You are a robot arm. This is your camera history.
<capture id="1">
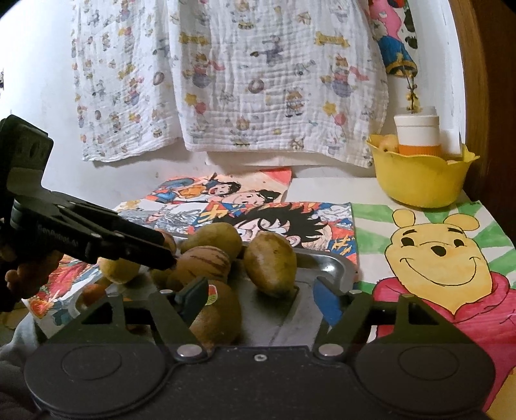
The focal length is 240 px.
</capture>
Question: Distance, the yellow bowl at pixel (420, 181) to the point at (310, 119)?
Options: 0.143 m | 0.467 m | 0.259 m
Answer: 0.259 m

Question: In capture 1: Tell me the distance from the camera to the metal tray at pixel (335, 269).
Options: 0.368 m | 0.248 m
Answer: 0.248 m

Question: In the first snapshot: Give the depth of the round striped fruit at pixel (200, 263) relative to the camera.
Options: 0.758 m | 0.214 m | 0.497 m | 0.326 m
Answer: 0.214 m

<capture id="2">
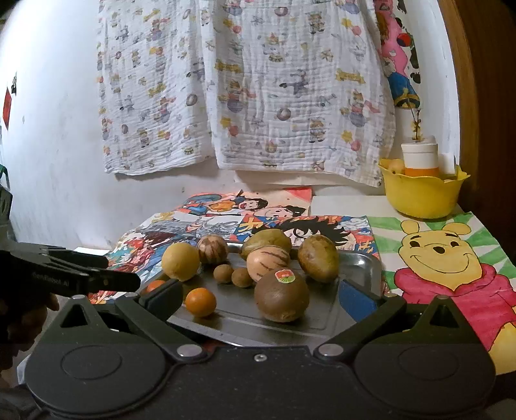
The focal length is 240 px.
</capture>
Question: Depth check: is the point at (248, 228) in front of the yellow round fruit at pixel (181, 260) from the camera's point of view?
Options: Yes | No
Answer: No

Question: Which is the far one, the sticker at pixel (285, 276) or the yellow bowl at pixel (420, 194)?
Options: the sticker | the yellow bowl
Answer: the yellow bowl

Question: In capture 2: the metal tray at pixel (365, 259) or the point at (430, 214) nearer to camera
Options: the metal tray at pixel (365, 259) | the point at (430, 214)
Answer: the metal tray at pixel (365, 259)

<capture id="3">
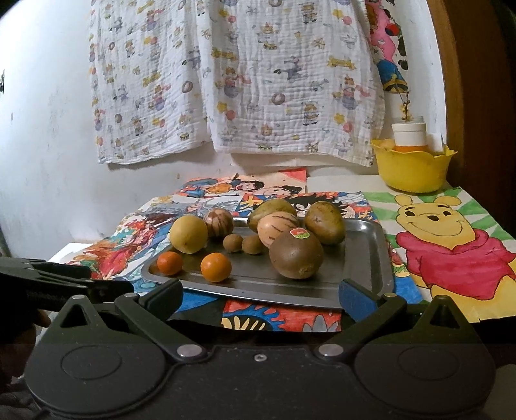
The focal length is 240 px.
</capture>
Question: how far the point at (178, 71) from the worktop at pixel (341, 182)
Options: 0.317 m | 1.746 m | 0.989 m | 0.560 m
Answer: 0.560 m

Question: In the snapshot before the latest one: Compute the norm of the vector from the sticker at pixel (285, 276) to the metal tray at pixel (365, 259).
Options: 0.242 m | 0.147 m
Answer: 0.147 m

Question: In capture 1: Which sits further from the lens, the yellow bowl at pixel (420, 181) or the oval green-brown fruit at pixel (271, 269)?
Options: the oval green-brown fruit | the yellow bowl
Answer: the yellow bowl

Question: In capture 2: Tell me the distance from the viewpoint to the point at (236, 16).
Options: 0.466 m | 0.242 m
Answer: 0.466 m

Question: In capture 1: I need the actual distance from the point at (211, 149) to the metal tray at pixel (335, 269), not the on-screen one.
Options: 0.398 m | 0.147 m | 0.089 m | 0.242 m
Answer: 0.398 m

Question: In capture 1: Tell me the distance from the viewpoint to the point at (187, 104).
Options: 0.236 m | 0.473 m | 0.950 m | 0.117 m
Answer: 0.473 m

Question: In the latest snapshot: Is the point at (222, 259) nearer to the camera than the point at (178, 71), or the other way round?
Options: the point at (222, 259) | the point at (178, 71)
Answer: the point at (222, 259)

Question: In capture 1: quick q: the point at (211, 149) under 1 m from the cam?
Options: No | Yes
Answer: Yes

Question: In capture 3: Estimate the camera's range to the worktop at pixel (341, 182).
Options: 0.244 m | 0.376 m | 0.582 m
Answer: 0.582 m

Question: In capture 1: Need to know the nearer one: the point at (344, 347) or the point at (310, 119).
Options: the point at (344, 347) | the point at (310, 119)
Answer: the point at (344, 347)

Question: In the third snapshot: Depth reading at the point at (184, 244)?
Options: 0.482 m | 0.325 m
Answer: 0.325 m

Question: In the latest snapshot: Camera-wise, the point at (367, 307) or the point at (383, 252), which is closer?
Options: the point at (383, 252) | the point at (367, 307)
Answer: the point at (367, 307)

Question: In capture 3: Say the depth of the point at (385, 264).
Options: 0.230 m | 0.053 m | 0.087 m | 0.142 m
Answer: 0.230 m

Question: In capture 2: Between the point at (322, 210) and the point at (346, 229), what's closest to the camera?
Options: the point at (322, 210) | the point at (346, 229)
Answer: the point at (346, 229)

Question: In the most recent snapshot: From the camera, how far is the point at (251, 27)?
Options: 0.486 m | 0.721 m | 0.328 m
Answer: 0.486 m

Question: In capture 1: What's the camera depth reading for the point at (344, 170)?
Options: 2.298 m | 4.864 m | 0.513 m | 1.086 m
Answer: 0.513 m

